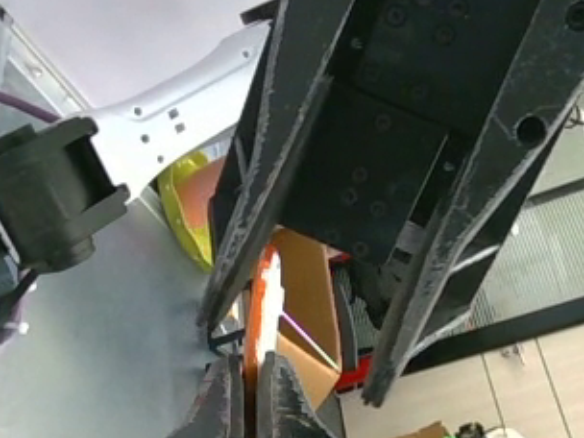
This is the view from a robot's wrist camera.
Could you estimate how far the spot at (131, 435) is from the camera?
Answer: 672 millimetres.
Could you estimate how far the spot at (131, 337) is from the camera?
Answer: 737 millimetres.
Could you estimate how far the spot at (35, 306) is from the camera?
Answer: 606 millimetres.
